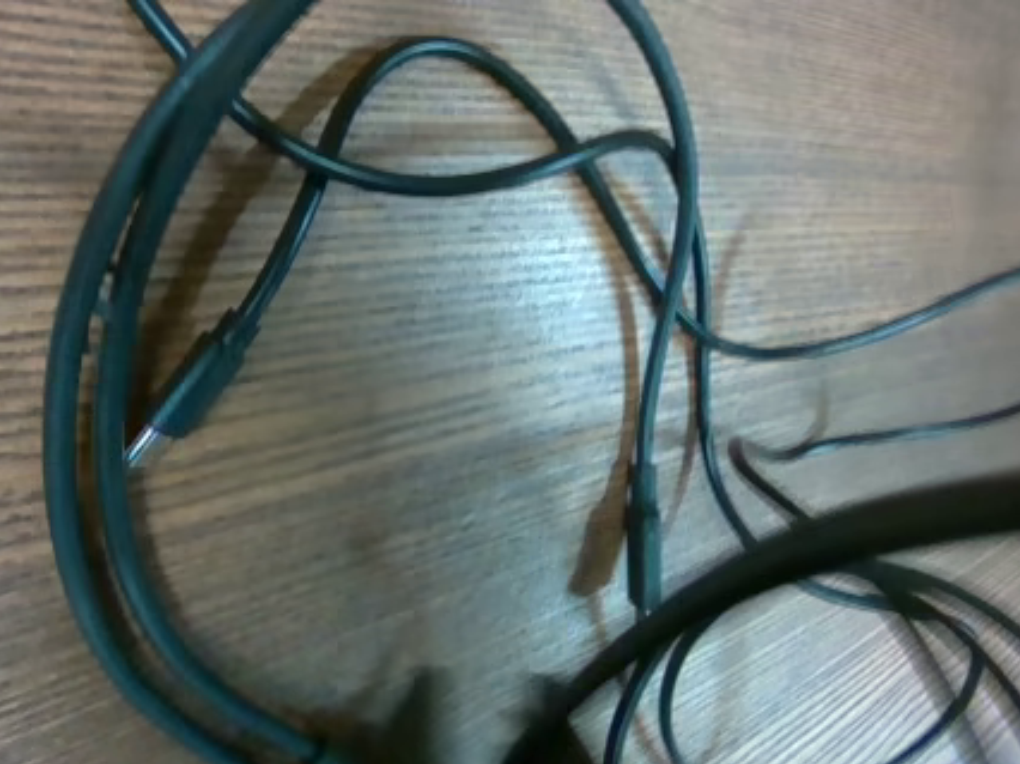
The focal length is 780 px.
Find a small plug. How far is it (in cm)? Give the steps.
Position in the image: (207, 372)
Edges: (139, 466), (244, 317)
Size in the image = √((244 − 139)² + (466 − 317)²) = 182 px
Real size ≈ 2.8 cm
Depth = focal length × real size ÷ size in the image = 780 × 2.8 ÷ 182 = 12.0 cm
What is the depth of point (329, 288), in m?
0.133
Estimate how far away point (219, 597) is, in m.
0.131
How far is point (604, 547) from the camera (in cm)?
19.2
